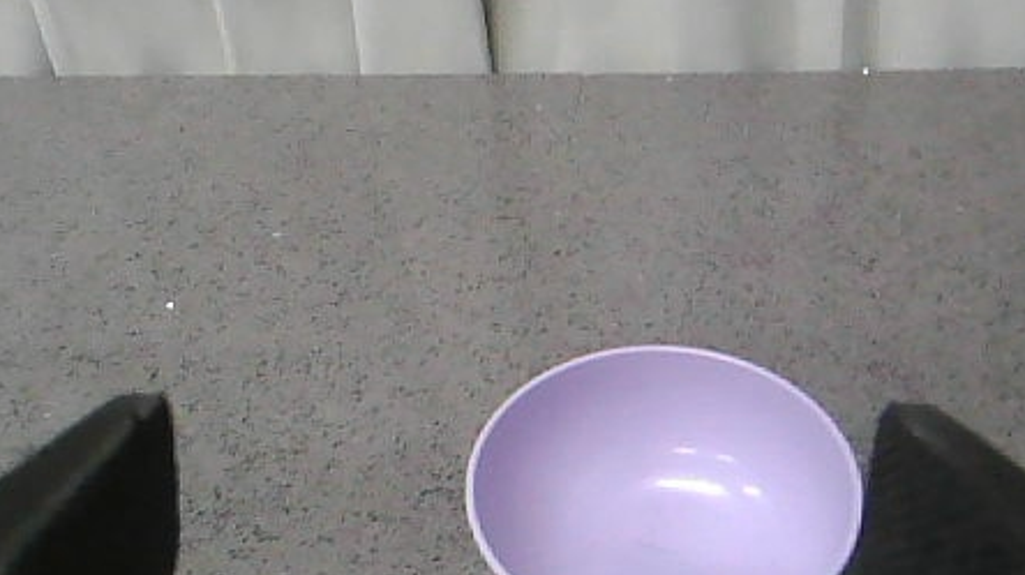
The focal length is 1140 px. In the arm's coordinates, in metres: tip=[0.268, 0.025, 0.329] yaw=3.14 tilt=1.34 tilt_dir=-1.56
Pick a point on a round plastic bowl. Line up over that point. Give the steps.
Round plastic bowl: pixel (668, 511)
Spot straight below the gripper: below the picture
Error right in the picture ≈ 0.045 m
Error up in the picture ≈ 0.207 m
Picture right, in the arm's axes = (cos(yaw), sin(yaw)) = (cos(3.14), sin(3.14)) = (-1.000, 0.002)
Picture up, in the arm's axes = (-sin(yaw), cos(yaw)) = (-0.002, -1.000)
Move = error right × picture right + error up × picture up = 0.045 × (-1.000, 0.002) + 0.207 × (-0.002, -1.000) = (-0.045, -0.207) m
Goal = tip + move = (0.268, 0.025) + (-0.045, -0.207) = (0.223, -0.182) m
Distance to move = √((-0.045)² + (-0.207)²) = 0.212 m
Already lined up (within 0.02 m)? 0.212 ≥ 0.02, so no
